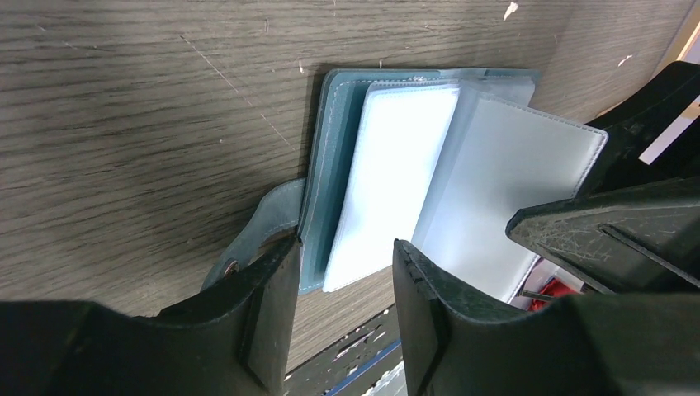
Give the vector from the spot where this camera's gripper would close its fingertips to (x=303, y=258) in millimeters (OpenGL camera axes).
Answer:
(-17, -7, -2)

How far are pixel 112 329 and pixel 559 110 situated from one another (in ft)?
1.028

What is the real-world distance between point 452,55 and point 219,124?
0.346ft

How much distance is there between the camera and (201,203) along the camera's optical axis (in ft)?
0.365

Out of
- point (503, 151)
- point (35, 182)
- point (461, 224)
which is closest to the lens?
point (35, 182)

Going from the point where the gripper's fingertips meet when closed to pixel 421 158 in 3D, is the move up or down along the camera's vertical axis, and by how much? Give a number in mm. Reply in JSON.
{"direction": "up", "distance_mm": 36}

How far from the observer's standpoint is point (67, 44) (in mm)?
72

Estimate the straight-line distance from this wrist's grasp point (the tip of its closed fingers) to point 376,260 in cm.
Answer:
3.8

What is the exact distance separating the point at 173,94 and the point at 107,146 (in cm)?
2.0

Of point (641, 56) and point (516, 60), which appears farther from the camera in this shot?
point (641, 56)

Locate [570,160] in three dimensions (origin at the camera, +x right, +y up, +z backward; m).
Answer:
(0.087, 0.016, -0.140)

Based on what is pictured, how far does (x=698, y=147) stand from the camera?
184mm

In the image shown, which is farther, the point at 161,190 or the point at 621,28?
the point at 621,28

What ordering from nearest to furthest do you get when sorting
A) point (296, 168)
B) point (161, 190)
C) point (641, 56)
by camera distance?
point (161, 190) < point (296, 168) < point (641, 56)

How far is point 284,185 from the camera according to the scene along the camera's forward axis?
12.8 cm

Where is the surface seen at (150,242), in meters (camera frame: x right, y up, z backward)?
(-0.060, -0.013, -0.107)

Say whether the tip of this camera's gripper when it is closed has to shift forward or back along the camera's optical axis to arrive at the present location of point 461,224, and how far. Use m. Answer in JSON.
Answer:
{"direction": "forward", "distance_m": 0.027}

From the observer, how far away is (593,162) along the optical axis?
0.139m

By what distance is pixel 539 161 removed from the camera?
0.145 meters

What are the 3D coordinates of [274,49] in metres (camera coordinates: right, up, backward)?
(-0.021, 0.043, -0.101)

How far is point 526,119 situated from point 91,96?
144 mm

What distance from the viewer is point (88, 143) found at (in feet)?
0.272

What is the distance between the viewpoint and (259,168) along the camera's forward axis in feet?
0.390

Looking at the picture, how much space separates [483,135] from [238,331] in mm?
130

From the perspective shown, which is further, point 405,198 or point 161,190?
point 405,198

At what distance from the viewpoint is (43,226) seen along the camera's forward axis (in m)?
0.086

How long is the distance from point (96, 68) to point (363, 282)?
0.545 ft
